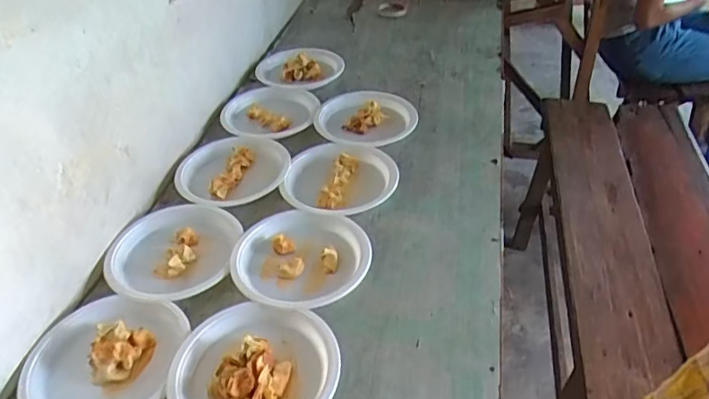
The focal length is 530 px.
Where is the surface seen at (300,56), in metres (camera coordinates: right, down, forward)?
(-0.137, -0.360, 1.346)

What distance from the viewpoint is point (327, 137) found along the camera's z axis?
3.566 ft

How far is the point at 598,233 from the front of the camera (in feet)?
3.904

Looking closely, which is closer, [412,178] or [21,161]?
[21,161]

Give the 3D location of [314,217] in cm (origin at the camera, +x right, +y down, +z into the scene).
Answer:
(-6.5, 3.0, 87.4)

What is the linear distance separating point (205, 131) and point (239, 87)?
0.225 meters

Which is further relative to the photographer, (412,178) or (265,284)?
(412,178)

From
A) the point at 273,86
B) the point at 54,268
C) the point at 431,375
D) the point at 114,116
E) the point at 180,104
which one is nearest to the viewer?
the point at 431,375

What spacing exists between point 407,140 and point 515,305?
3.033 ft

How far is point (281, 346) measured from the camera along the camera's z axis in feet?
2.363

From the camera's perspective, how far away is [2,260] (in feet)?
2.100

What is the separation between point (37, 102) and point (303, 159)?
443mm

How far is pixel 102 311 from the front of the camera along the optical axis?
75.5 cm

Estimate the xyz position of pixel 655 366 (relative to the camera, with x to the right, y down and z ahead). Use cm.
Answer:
(51.4, 28.5, 91.2)

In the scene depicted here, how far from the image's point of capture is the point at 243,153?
3.447ft

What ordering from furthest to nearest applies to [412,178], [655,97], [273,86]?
[655,97] > [273,86] > [412,178]

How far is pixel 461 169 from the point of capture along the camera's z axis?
99.3cm

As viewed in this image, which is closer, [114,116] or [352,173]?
[114,116]

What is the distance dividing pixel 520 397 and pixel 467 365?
37.70 inches

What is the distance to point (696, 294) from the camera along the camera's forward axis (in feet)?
3.450

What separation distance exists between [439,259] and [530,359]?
969 mm

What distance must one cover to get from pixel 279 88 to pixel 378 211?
0.553m

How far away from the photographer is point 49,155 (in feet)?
2.306
